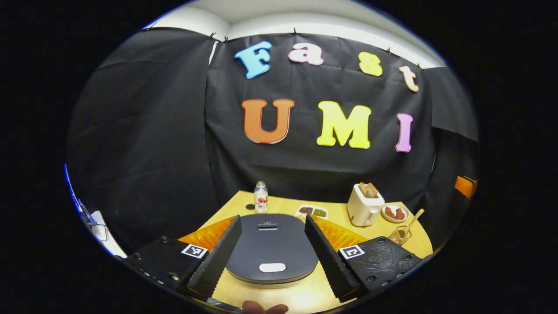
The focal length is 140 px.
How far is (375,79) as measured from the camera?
610mm

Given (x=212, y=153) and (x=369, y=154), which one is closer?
(x=369, y=154)

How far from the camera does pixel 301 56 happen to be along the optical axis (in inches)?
25.90

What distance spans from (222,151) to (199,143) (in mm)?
169

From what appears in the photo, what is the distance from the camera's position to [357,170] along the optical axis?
30.25 inches

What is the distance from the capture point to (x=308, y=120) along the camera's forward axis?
0.764 metres

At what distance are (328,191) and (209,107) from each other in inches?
38.63

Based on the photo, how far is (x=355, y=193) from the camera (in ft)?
1.840

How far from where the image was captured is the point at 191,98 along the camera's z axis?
0.644 metres

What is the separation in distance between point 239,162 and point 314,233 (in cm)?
78.2

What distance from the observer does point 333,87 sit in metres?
0.691

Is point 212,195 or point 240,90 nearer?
point 240,90

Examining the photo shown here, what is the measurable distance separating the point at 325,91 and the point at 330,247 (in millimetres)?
860

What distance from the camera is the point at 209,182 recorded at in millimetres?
862

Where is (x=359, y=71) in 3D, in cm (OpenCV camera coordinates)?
(53.7, -64.2, 62.3)

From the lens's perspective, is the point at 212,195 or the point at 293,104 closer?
the point at 293,104

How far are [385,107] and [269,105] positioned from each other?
75.7 centimetres

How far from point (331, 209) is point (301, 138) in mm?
485

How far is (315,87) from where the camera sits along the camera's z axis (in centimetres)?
71.1

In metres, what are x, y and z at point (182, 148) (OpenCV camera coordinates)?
(-0.545, -0.064, 0.653)

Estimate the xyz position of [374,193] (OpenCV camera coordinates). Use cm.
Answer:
(41.5, 17.6, 47.8)
